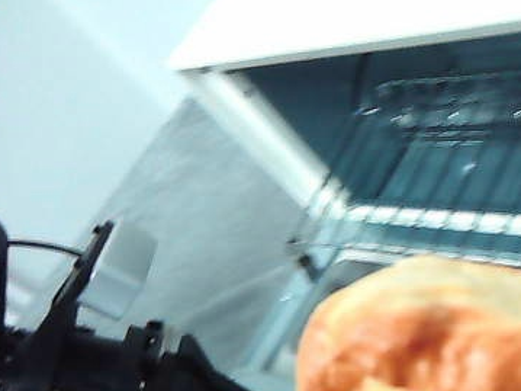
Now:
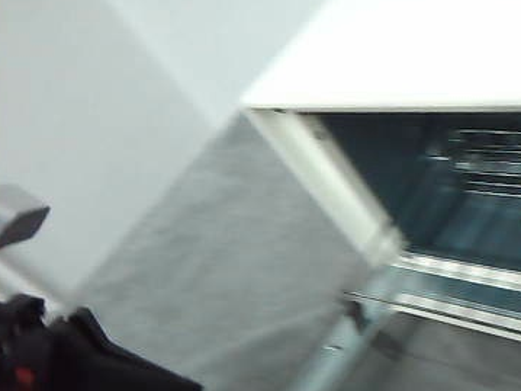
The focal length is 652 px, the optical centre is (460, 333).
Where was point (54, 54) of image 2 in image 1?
[8, 53]
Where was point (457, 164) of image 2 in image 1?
[392, 119]
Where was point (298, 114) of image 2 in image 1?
[223, 72]
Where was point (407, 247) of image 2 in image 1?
[349, 199]
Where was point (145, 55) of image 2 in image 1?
[99, 46]
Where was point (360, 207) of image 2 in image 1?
[298, 161]
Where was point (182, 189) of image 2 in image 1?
[141, 171]
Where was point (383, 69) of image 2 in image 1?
[293, 20]
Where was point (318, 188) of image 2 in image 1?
[255, 146]
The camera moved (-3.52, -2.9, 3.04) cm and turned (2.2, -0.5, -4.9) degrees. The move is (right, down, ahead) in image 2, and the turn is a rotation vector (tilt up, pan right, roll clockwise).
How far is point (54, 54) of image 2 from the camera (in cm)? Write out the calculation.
Same point in image 1: (8, 53)
Lens distortion: small
Without the rotation = (8, 53) rotated by (-2.2, 0.5, 4.9) degrees = (48, 47)
Parallax in y = 47 - 54 = -7 px, too small to triangulate
Estimated depth ≈ 125.4 cm
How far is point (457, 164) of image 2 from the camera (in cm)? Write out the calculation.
Same point in image 1: (392, 119)
Lens distortion: small
Without the rotation = (392, 119) rotated by (-2.2, 0.5, 4.9) degrees = (416, 142)
Parallax in x = 416 - 457 = -41 px
Pixels from centre = 416 - 460 = -44 px
Depth = (focal length * move right - pixels from centre * move ahead) / parallax = (652 * (-3.52) - (-44) * 3.04) / (-41) = (-2295.04 - (-133.76)) / (-41) = -2161.28 / (-41) = 52.7 cm
